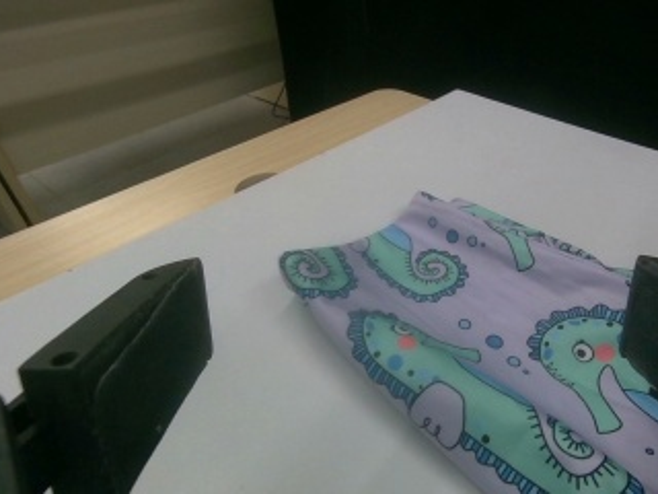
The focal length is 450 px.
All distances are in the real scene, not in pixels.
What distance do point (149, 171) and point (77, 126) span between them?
1.302 feet

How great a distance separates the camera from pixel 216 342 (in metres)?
0.23

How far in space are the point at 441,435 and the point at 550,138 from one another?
0.31m

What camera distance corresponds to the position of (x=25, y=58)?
1139mm

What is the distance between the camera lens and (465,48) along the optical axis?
0.90 metres

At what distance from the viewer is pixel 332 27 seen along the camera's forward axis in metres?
1.18

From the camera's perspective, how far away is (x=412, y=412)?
173mm

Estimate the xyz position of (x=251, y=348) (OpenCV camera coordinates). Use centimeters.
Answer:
(-3.7, 5.0, 22.3)

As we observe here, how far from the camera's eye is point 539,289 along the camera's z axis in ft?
0.72

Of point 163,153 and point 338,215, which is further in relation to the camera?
point 163,153

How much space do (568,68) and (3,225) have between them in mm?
1573

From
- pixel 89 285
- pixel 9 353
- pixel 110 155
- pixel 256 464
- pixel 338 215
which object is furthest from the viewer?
pixel 110 155

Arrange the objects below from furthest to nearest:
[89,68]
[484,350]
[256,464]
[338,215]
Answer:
[89,68], [338,215], [484,350], [256,464]

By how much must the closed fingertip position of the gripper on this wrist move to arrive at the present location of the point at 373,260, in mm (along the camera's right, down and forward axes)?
(5, 0, 141)

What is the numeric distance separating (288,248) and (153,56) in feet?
4.19

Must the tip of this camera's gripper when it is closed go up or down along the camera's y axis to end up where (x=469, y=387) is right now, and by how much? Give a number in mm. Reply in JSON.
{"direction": "down", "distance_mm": 46}

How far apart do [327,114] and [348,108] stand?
27mm

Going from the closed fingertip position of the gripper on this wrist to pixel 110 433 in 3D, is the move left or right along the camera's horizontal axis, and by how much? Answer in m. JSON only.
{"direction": "left", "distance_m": 0.051}

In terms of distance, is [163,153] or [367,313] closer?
[367,313]

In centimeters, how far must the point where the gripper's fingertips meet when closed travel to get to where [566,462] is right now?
9.1

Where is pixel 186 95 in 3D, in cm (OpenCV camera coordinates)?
(-44.5, -47.5, 144.6)

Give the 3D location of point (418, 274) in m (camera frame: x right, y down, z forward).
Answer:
(0.050, 0.015, 0.245)

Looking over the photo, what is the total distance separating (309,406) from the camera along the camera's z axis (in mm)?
196

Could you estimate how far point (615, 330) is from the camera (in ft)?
0.62

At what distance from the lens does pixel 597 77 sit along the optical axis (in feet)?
2.17

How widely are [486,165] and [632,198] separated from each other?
4.26 inches

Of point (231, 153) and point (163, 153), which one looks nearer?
point (231, 153)
